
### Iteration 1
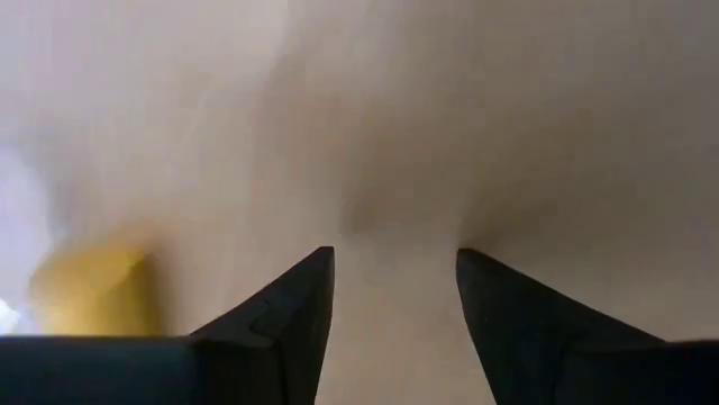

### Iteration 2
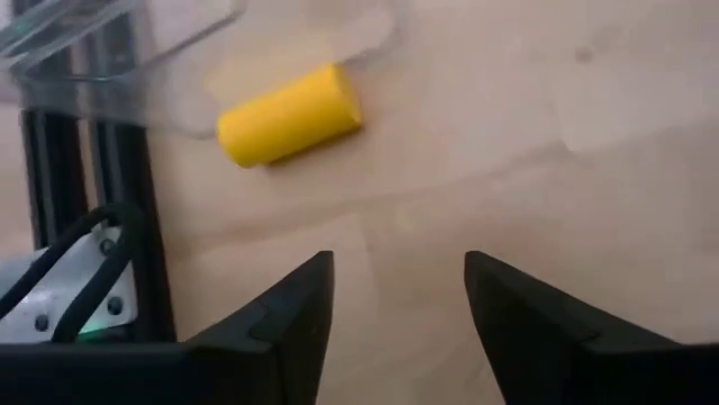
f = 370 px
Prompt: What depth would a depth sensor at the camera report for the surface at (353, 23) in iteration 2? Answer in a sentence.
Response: Seen from the camera, the surface at (353, 23) in iteration 2 lies at a depth of 6.8 inches.

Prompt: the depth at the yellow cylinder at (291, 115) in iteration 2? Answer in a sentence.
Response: The z-distance from the camera to the yellow cylinder at (291, 115) in iteration 2 is 6.2 inches.

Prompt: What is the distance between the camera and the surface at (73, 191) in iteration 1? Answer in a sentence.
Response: The distance between the camera and the surface at (73, 191) in iteration 1 comes out to 5.0 inches.

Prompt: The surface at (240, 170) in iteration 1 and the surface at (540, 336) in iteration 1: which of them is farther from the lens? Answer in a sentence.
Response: When the surface at (240, 170) in iteration 1 and the surface at (540, 336) in iteration 1 are compared by camera distance, the farther is the surface at (240, 170) in iteration 1.

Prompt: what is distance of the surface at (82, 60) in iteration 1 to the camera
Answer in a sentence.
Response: The z-distance from the camera to the surface at (82, 60) in iteration 1 is 4.1 inches.

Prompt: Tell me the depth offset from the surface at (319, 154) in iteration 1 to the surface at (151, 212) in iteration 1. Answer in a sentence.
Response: Compared with the surface at (319, 154) in iteration 1, the surface at (151, 212) in iteration 1 is farther from the lens by 0.9 inches.

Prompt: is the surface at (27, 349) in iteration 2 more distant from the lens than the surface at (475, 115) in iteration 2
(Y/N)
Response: N

